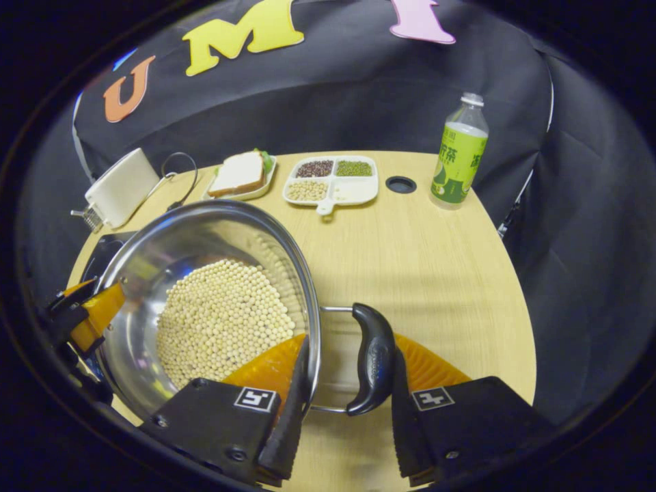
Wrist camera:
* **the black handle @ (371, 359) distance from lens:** 101 millimeters
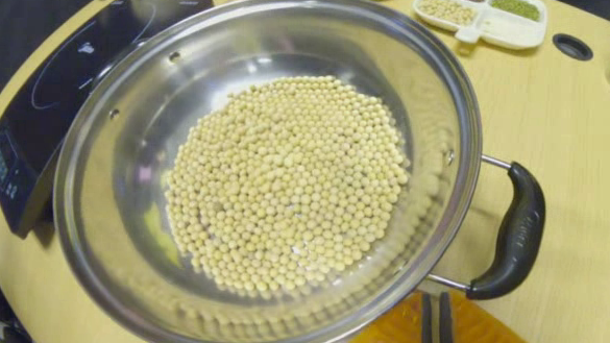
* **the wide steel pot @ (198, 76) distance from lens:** 279 millimeters
